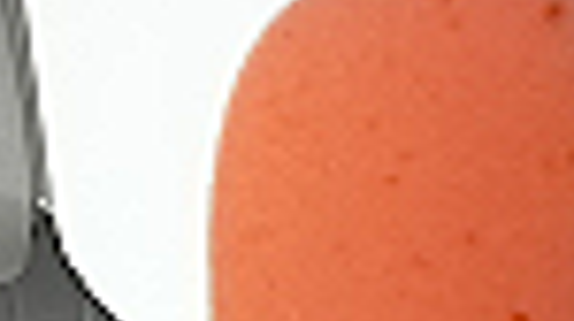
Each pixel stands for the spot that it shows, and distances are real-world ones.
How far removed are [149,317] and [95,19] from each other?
0.627 feet

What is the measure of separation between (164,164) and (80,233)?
150mm

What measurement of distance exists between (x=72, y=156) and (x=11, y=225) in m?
0.21

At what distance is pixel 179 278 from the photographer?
41.2 centimetres

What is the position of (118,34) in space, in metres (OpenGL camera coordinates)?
(-0.097, 0.073, -0.433)

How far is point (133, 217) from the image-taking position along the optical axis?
450 millimetres

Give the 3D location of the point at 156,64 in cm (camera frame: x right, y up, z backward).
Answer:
(-7.0, 5.2, -40.0)

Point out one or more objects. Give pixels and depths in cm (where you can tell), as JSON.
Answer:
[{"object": "lid", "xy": [141, 87], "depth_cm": 41.9}, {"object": "sponge", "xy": [508, 263]}]

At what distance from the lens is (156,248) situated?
1.407ft

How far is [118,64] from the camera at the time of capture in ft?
1.44

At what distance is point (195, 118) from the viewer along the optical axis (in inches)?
14.73

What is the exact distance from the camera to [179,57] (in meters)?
0.38

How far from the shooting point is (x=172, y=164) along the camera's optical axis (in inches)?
15.77

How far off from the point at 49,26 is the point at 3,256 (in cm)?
28.7

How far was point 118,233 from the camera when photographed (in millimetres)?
470
